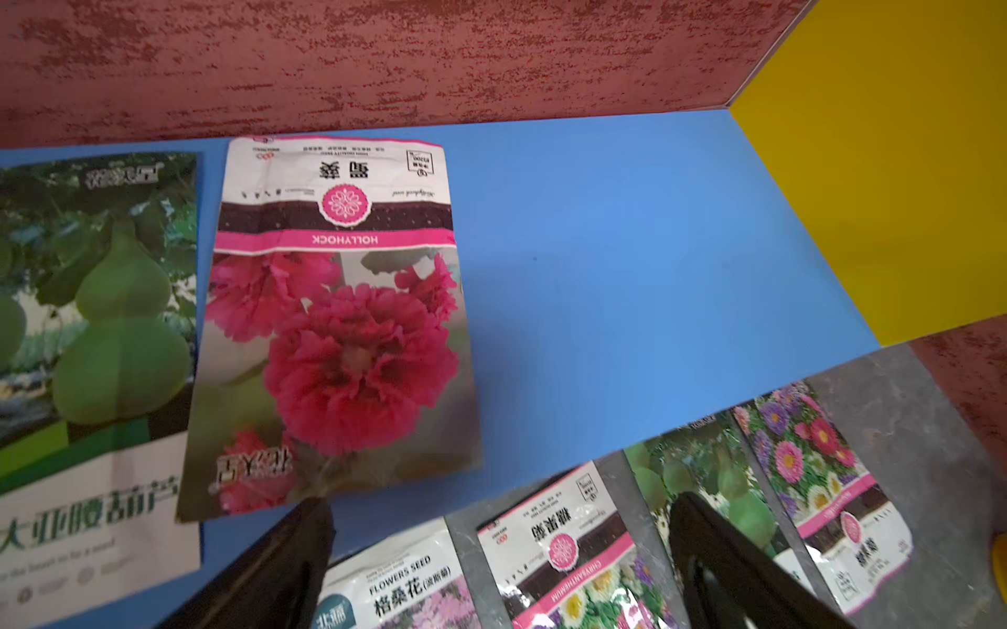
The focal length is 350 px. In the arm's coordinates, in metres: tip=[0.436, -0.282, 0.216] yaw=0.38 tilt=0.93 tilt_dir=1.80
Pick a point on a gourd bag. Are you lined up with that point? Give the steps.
Gourd bag: at (98, 327)
Spot straight below the gripper: (472, 505)
Offset right in the image ≈ -0.151 m
Offset up in the image ≈ 0.060 m
Image right, in the arm's axes = (cos(yaw), sin(yaw)) = (cos(0.38), sin(0.38)) = (0.929, 0.371)
Image up, in the arm's axes = (-sin(yaw), cos(yaw)) = (-0.371, 0.929)
Move = offset right · image right + offset up · image up = -0.151 · (0.929, 0.371) + 0.060 · (-0.371, 0.929) = (-0.163, 0.000) m
Goal = tip + move = (0.436, -0.282) + (-0.163, 0.000) = (0.273, -0.282) m
Distance to move = √((-0.163)² + 0.000²) = 0.163 m
Lined up (within 0.02 m)? 0.163 ≥ 0.02, so no
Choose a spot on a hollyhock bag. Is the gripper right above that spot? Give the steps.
Hollyhock bag: at (338, 327)
Spot straight below the gripper: (472, 505)
Offset right in the image ≈ -0.064 m
Offset up in the image ≈ 0.067 m
Image right, in the arm's axes = (cos(yaw), sin(yaw)) = (cos(0.38), sin(0.38)) = (0.929, 0.371)
Image up, in the arm's axes = (-sin(yaw), cos(yaw)) = (-0.371, 0.929)
Move = offset right · image right + offset up · image up = -0.064 · (0.929, 0.371) + 0.067 · (-0.371, 0.929) = (-0.084, 0.038) m
Goal = tip + move = (0.436, -0.282) + (-0.084, 0.038) = (0.352, -0.244) m
Distance to move = √((-0.084)² + 0.038²) = 0.092 m
Lined up (within 0.02 m)? 0.092 ≥ 0.02, so no
